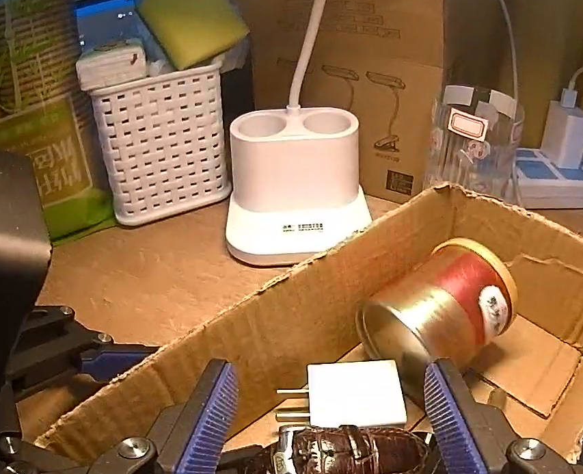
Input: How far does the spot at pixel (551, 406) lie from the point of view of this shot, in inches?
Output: 6.6 in
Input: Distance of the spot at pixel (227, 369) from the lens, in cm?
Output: 11.0 cm
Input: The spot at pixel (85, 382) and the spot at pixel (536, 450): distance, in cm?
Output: 22.4 cm
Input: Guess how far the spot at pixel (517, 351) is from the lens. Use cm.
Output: 19.9 cm
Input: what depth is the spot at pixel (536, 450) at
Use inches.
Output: 2.7 in
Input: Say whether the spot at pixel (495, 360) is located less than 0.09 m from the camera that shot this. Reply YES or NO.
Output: NO
